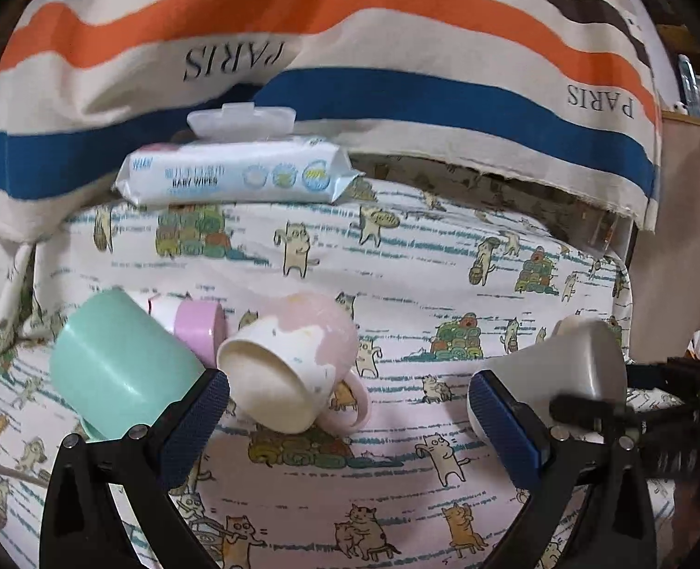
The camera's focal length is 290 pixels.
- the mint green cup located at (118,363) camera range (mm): 115
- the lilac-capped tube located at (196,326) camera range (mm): 207
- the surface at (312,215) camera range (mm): 241
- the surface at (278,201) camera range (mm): 232
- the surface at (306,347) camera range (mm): 176
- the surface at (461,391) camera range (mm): 261
